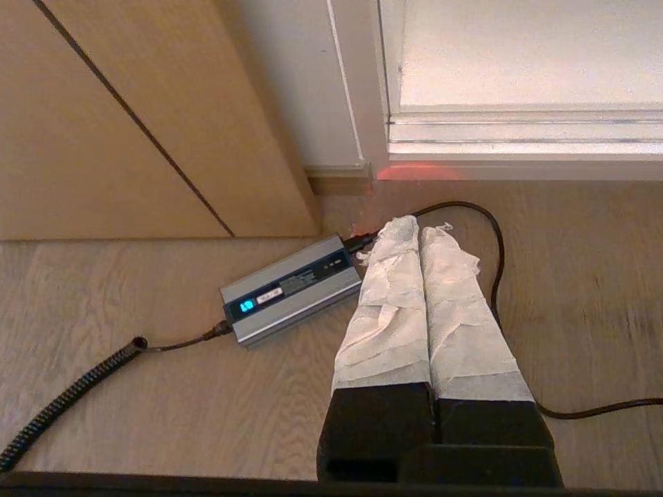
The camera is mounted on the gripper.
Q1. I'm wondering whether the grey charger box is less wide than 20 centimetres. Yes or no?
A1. Yes

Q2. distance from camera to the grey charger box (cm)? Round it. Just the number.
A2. 75

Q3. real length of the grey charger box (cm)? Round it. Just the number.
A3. 22

